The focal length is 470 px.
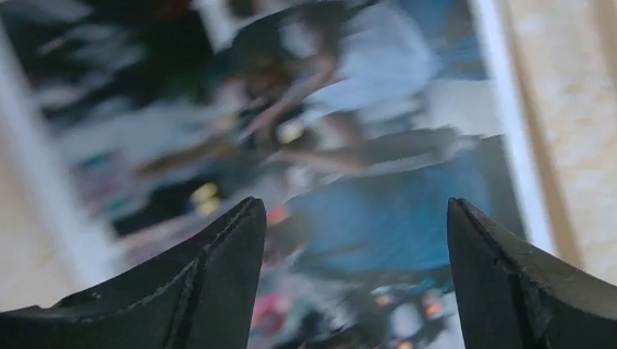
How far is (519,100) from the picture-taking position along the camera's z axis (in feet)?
1.020

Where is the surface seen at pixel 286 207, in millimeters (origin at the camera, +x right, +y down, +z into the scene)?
(-13, 20, 299)

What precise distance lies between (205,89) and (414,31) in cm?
13.2

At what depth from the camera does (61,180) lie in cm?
27.4

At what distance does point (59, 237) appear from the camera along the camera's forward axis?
11.08 inches

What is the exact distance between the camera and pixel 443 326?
33.5cm

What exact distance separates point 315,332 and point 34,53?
9.15 inches

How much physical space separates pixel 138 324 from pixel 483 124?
28.3 cm

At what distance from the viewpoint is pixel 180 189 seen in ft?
0.936

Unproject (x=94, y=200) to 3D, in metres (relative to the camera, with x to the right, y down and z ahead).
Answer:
(-0.120, 0.014, 0.279)

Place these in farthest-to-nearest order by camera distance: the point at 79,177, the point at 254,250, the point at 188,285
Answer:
the point at 79,177 > the point at 254,250 > the point at 188,285

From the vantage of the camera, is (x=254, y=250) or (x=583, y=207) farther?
(x=583, y=207)

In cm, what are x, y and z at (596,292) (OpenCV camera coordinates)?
(4.7, 1.9, 7.3)

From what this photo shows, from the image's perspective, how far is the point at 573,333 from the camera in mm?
60

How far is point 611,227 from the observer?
34.7 cm

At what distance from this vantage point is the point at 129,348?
0.216ft

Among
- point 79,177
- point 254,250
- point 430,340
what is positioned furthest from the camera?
point 430,340

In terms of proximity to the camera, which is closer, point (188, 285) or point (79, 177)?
point (188, 285)

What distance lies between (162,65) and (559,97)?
264 millimetres

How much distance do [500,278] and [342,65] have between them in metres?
0.213

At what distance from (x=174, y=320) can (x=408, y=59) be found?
0.246 m

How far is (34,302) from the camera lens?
0.290m

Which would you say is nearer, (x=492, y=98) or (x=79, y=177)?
(x=79, y=177)
